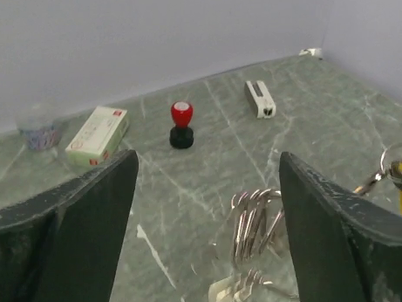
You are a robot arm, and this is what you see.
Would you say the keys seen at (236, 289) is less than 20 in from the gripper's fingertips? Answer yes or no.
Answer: Yes.
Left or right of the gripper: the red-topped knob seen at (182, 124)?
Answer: It's left for the red-topped knob seen at (182, 124).
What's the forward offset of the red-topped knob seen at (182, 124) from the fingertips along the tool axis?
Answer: The red-topped knob seen at (182, 124) is 26.3 cm ahead.
